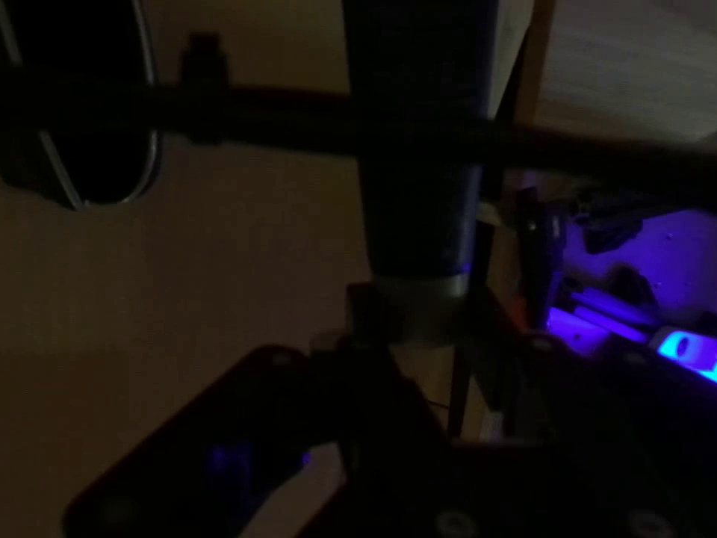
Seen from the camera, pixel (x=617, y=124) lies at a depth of 0.416 metres.
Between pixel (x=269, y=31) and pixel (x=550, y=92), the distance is 0.190 metres.
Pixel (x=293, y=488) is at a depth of 0.415 metres.
